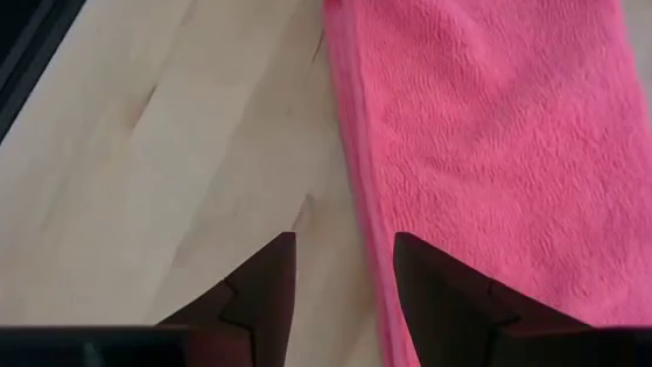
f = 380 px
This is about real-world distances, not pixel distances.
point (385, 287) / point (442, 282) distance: 0.10 meters
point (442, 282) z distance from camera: 0.08 meters
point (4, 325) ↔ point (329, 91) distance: 0.19 meters
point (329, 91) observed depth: 0.20 meters
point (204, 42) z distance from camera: 0.19 meters
